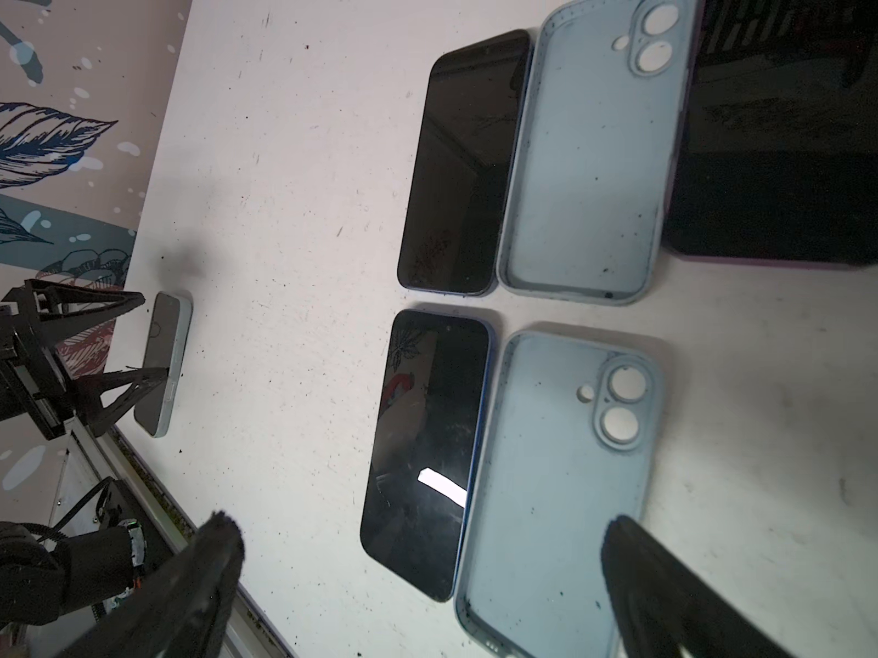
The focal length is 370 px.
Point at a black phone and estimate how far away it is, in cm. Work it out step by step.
Location: (475, 92)
Edge pixels: (442, 292), (483, 41)
Apparent span = sqrt((483 - 442)^2 + (292 - 41)^2) = 254 px
Actual span ≈ 14.7 cm
Depth = focal length * actual span / apparent span = 370 * 14.7 / 254 = 21.4 cm
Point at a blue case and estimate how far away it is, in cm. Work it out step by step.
Location: (603, 111)
Edge pixels: (519, 131), (673, 158)
Apparent span = sqrt((673 - 519)^2 + (158 - 131)^2) = 156 px
Actual span ≈ 8.0 cm
Depth = focal length * actual span / apparent span = 370 * 8.0 / 156 = 19.0 cm
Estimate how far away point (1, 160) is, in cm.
47.3
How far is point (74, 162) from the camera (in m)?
0.525
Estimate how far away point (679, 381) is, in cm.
16.0
